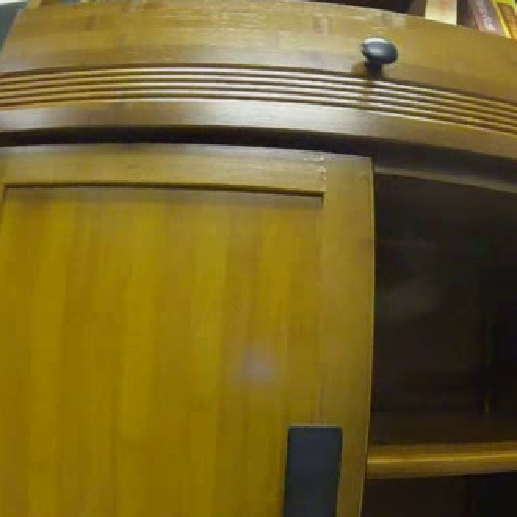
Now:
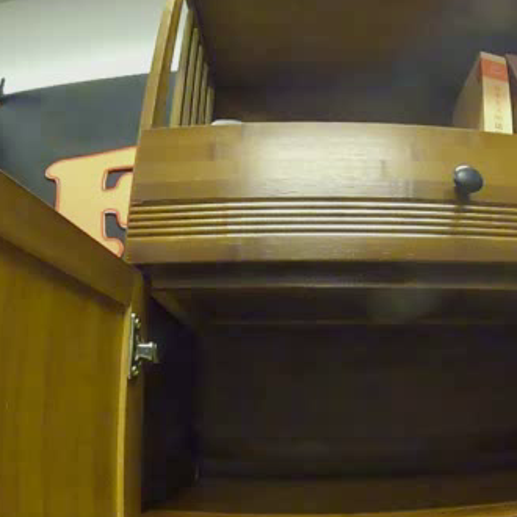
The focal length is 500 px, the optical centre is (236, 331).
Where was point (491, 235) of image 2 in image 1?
[408, 114]
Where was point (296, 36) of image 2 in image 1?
out of view
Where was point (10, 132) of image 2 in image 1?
out of view
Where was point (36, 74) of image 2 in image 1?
out of view
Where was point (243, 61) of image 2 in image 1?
out of view
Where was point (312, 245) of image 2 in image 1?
[194, 112]
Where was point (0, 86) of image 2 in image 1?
out of view
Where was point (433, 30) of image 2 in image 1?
out of view
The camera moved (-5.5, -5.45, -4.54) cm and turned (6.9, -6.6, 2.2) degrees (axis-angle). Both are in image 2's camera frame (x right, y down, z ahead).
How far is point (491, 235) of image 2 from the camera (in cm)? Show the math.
Same point in image 1: (408, 114)
Lens distortion: too large to triangulate
Depth by eye ≈ 35.9 cm
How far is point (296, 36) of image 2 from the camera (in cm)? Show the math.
Same point in image 1: out of view, so can't triangulate
Depth by eye ≈ 69.3 cm
